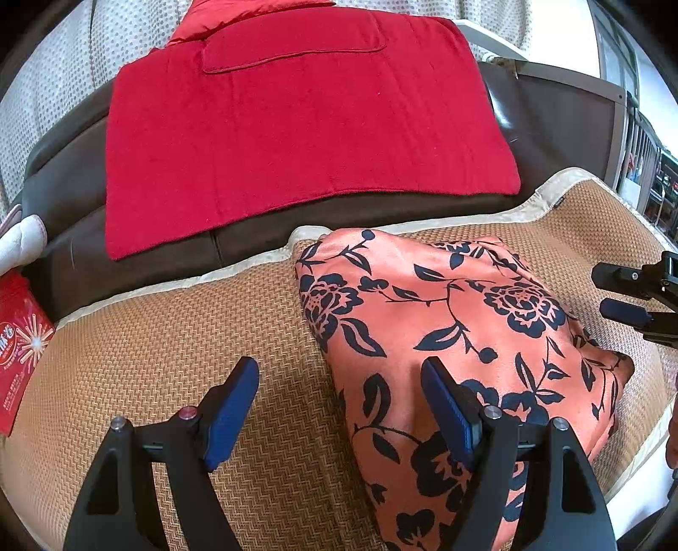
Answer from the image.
(1) At which pixel can you see an orange garment, and how far away, in mm?
Solution: (445, 305), 165 mm
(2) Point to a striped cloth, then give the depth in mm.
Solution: no striped cloth visible
(3) Find the red towel. Give the pixel, then the depth in mm.
Solution: (296, 126), 363 mm
(4) 800 mm — is the surface at (322, 142) closer than that to the camera?
Solution: yes
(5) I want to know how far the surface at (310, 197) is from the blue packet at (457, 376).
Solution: no blue packet visible
